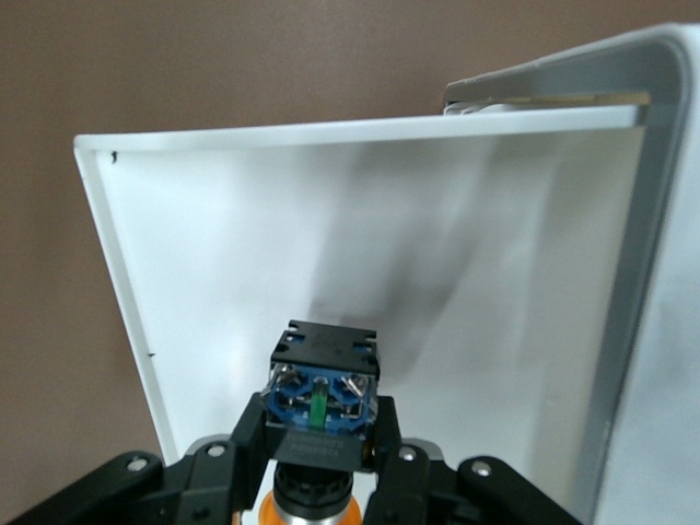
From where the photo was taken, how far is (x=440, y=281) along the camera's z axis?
0.17 meters

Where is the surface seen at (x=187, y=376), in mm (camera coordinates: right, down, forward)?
(-82, 56, 209)

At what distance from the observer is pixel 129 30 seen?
33.2 centimetres

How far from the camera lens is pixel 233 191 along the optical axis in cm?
16.7

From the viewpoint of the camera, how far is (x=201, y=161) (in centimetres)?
16.2

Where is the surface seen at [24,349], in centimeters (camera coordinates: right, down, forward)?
(-34.5, 9.0, 44.1)

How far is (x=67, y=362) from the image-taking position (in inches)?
17.55

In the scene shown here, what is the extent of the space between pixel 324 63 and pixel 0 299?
1.288 ft

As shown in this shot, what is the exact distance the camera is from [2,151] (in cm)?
36.8

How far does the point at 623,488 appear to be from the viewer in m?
0.12

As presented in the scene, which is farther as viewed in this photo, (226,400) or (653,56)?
(226,400)

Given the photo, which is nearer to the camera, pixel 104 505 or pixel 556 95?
pixel 104 505

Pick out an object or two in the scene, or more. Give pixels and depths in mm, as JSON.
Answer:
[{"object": "drawer floor", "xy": [219, 242], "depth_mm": 178}]

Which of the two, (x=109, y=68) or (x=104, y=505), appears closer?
(x=104, y=505)

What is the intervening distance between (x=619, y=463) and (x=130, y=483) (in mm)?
130

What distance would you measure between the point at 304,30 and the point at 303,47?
0.01 m

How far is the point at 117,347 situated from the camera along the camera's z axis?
0.44 m

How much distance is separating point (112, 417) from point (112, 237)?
1.262ft
